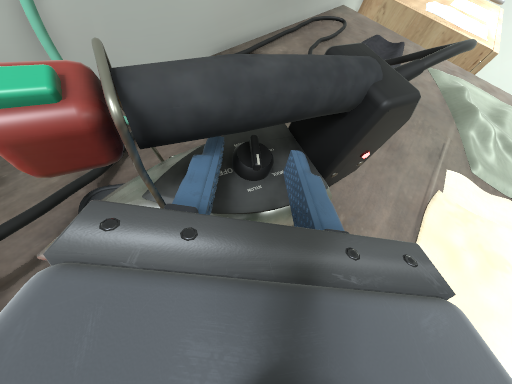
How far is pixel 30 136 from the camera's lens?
62 millimetres

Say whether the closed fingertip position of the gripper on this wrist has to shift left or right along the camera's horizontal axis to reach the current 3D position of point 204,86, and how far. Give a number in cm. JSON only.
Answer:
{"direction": "left", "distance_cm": 2.0}

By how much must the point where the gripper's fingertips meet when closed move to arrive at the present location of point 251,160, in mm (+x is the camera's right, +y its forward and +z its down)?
(-3, 1, 3)

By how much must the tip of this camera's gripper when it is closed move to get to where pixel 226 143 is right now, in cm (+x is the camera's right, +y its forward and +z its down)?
(-2.4, 2.1, -1.3)

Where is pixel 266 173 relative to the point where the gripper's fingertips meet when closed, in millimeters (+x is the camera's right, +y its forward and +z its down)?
(8, 5, 12)

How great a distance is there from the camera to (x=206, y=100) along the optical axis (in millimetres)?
82

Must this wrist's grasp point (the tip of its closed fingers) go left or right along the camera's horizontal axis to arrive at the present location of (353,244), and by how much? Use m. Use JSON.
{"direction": "right", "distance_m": 0.033}

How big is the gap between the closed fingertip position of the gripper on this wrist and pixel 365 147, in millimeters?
81

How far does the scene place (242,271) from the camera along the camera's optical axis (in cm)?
5.4

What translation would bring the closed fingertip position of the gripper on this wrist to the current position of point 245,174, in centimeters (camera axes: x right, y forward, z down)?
(-0.7, 0.1, 1.3)

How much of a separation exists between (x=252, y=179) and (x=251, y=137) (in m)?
0.031

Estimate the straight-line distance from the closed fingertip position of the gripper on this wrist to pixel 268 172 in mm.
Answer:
16

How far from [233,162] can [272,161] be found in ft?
0.095

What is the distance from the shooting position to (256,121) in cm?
9.9

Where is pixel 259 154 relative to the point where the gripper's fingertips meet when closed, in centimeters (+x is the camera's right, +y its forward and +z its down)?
(0.3, -0.4, 0.0)

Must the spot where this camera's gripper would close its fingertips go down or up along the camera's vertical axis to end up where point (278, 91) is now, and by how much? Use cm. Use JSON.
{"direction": "up", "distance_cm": 1.9}

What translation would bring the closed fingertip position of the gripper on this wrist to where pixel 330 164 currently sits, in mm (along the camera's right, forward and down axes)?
(58, 13, 5)

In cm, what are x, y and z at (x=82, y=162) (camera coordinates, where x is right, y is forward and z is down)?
(-6.3, 7.6, -1.1)

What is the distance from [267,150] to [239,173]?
0.091ft

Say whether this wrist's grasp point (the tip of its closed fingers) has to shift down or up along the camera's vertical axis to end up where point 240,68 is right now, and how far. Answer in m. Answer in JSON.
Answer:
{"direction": "up", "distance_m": 0.025}
